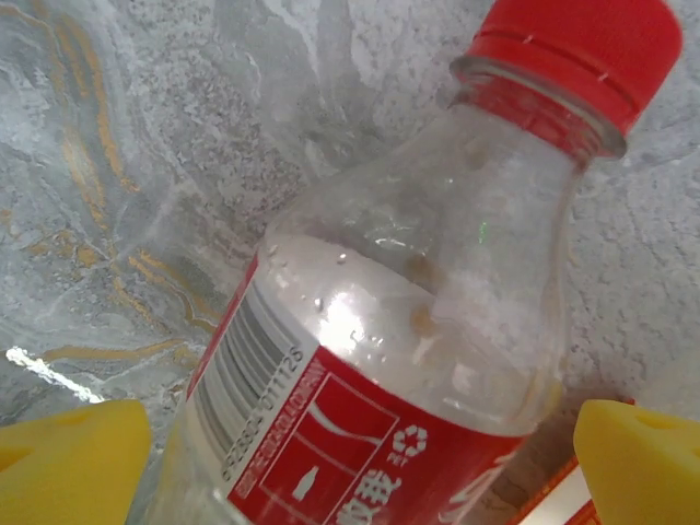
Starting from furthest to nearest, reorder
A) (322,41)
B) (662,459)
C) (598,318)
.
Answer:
(598,318) > (322,41) > (662,459)

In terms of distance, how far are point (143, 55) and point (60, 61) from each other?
0.020 meters

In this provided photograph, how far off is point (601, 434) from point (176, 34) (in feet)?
0.413

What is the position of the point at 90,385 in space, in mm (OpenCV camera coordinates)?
(-79, 37, 127)

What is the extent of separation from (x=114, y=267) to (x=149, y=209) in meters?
0.020

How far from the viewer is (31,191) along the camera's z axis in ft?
0.359

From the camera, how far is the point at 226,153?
0.106 m

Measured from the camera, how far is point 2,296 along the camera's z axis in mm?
118

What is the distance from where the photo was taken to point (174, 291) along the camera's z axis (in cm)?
11.8

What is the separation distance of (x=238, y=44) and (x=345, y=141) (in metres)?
0.033

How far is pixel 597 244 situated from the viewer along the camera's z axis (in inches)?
4.45

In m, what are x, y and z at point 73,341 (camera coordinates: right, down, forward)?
(-0.081, 0.023, 0.122)

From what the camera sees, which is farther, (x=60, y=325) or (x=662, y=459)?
(x=60, y=325)

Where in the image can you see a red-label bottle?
(438,328)

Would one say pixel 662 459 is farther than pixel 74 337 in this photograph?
No

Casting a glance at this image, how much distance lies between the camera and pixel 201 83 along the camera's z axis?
102 mm

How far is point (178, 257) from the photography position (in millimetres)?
115

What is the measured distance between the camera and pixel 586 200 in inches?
4.31
